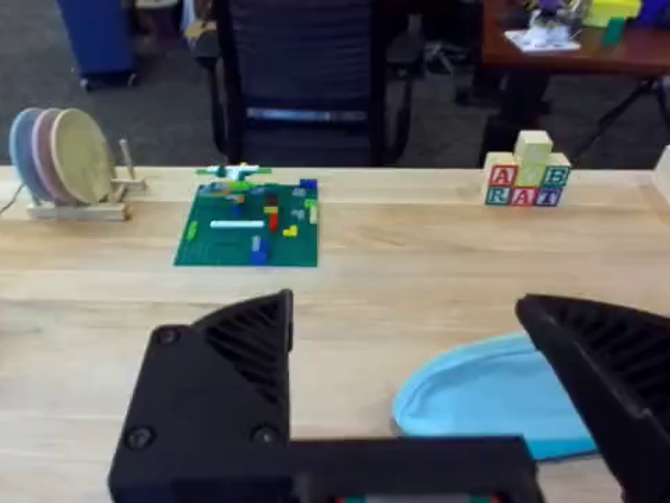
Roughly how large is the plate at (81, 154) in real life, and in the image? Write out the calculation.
Real size ≈ 11.0 cm
Edges: (60, 113), (101, 197)
Size in pixels = sqrt((101 - 60)^2 + (197 - 113)^2) = 93 px
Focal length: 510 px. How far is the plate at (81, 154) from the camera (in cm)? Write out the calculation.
Distance = focal length * real size / size in pixels = 510 * 11.0 / 93 = 60.3 cm
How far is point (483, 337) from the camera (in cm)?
48.3
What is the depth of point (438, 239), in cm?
59.4
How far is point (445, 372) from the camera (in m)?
0.362
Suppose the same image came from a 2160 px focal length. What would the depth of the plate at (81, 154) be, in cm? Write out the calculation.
Distance = focal length * real size / size in pixels = 2160 * 11.0 / 93 = 255.5 cm
